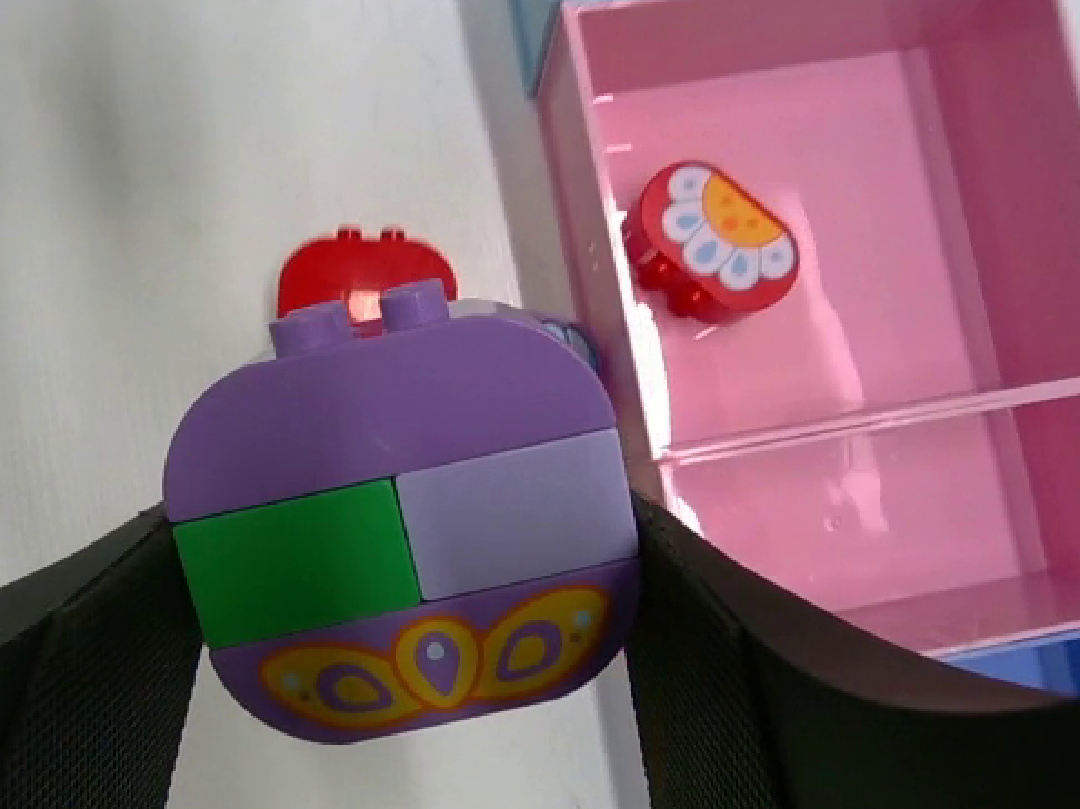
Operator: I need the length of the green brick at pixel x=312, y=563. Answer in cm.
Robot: 3.1 cm
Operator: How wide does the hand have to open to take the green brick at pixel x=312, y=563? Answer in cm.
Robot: 1.8 cm
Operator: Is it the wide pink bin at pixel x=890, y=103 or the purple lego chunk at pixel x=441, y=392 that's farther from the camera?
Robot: the wide pink bin
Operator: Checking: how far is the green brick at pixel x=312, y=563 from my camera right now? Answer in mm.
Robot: 120 mm
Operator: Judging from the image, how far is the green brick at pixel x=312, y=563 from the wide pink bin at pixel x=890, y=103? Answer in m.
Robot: 0.338 m
